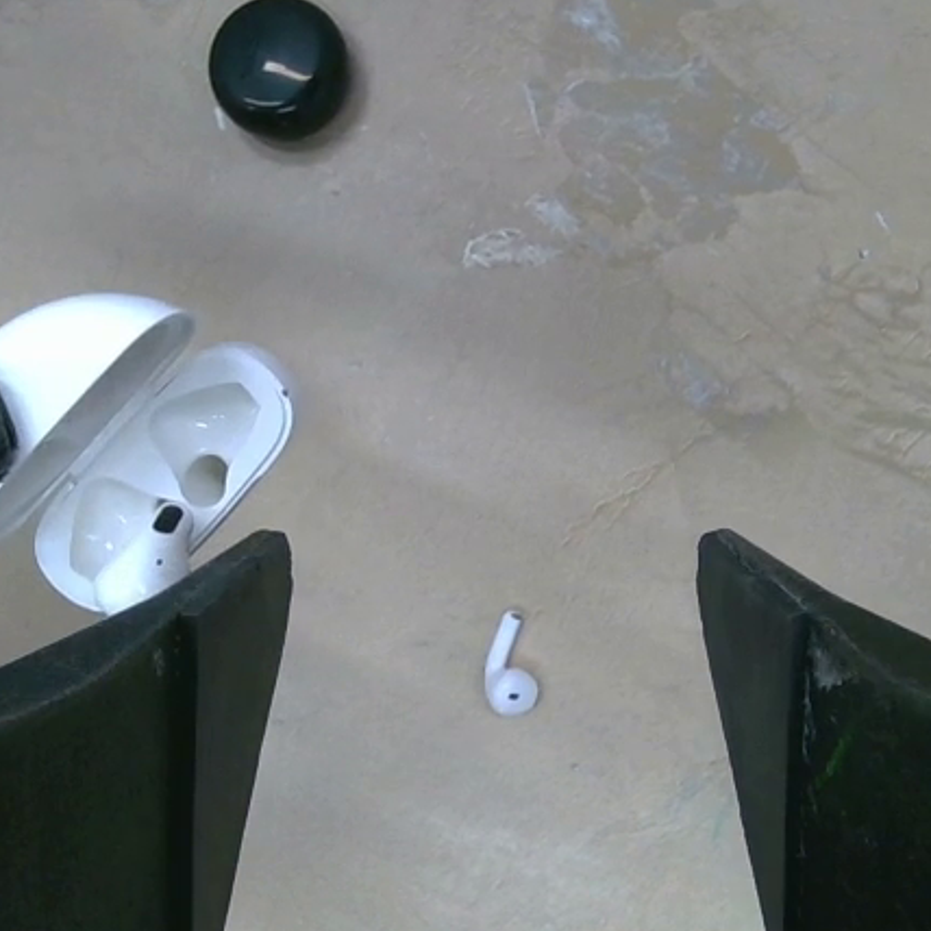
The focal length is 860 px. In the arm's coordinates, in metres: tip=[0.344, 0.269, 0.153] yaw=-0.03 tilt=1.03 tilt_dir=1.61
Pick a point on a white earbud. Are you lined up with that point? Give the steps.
White earbud: at (512, 690)
Spot straight below the gripper: (543, 557)
Offset right in the image ≈ -0.010 m
Offset up in the image ≈ -0.042 m
Image right, in the arm's axes = (cos(yaw), sin(yaw)) = (cos(-0.03), sin(-0.03)) = (1.000, -0.030)
Image up, in the arm's axes = (-sin(yaw), cos(yaw)) = (0.030, 1.000)
Move = offset right · image right + offset up · image up = -0.010 · (1.000, -0.030) + (-0.042) · (0.030, 1.000) = (-0.011, -0.042) m
Goal = tip + move = (0.344, 0.269) + (-0.011, -0.042) = (0.333, 0.227) m
Distance to move = √((-0.011)² + (-0.042)²) = 0.043 m
Lined up (within 0.02 m)? 0.043 ≥ 0.02, so no
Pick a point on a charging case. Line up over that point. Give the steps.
Charging case: at (129, 425)
Spot straight below the gripper: (543, 557)
Offset right in the image ≈ -0.051 m
Offset up in the image ≈ 0.017 m
Image right, in the arm's axes = (cos(yaw), sin(yaw)) = (cos(-0.03), sin(-0.03)) = (1.000, -0.030)
Image up, in the arm's axes = (-sin(yaw), cos(yaw)) = (0.030, 1.000)
Move = offset right · image right + offset up · image up = -0.051 · (1.000, -0.030) + 0.017 · (0.030, 1.000) = (-0.050, 0.019) m
Goal = tip + move = (0.344, 0.269) + (-0.050, 0.019) = (0.294, 0.288) m
Distance to move = √((-0.050)² + 0.019²) = 0.053 m
Lined up before moving (within 0.02 m)? 0.053 ≥ 0.02, so no
